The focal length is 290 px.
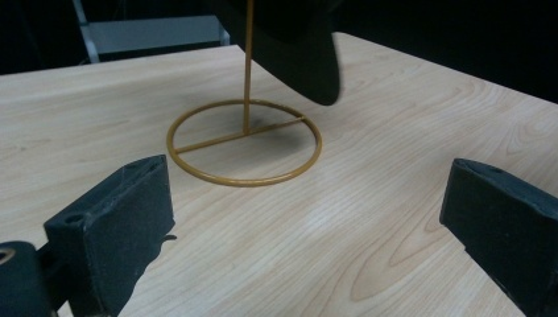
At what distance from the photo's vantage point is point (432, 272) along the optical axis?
19.0 cm

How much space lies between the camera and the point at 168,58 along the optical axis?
0.484 metres

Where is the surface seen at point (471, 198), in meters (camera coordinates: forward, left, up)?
(0.079, -0.053, -0.011)

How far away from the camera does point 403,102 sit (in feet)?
1.351

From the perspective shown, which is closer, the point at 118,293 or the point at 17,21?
the point at 118,293

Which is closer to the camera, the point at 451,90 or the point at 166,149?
the point at 166,149

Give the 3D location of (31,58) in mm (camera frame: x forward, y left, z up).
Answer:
(1310, 1139, 458)

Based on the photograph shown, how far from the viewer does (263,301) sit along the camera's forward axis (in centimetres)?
16.7

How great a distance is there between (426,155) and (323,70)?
156mm

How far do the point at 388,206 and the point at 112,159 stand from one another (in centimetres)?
24.7

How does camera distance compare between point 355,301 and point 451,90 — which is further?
point 451,90

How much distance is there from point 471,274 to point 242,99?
0.292 metres

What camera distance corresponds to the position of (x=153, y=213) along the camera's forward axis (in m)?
0.079

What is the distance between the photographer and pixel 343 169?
0.274 meters

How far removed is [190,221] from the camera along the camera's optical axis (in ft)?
0.689

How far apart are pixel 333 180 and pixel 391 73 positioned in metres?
0.339

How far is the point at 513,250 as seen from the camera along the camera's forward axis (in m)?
0.067
